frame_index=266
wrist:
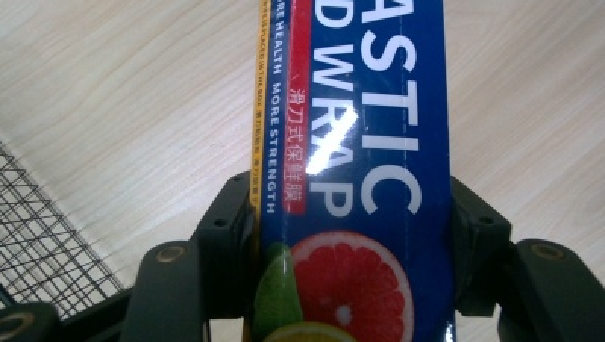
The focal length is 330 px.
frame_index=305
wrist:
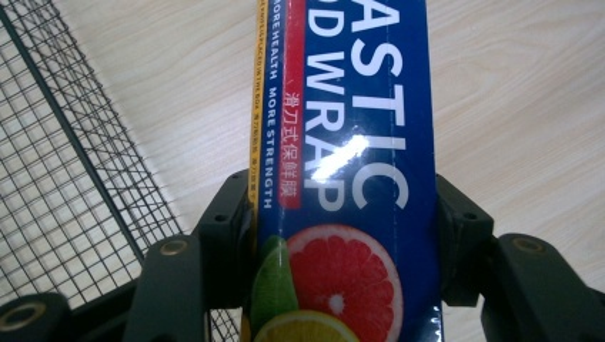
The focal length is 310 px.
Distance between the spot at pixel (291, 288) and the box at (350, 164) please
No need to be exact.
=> 35 millimetres
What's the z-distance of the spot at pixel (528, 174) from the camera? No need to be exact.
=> 255 millimetres
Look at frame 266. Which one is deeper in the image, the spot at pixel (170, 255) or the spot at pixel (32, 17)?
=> The spot at pixel (32, 17)
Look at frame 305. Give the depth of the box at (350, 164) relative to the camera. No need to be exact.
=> 82 millimetres
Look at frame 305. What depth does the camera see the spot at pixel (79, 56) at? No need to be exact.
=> 242 millimetres
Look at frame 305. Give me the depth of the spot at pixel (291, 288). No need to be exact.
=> 75 millimetres
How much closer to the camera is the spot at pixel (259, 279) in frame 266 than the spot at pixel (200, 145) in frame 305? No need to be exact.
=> 167 millimetres
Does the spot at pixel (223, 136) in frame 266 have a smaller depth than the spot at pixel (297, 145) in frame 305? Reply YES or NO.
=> NO
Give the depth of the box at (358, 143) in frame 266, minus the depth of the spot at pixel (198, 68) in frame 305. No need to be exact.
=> -165 millimetres
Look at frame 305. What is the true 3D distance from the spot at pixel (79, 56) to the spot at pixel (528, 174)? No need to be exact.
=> 375 millimetres
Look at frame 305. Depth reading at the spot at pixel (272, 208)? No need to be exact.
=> 80 millimetres
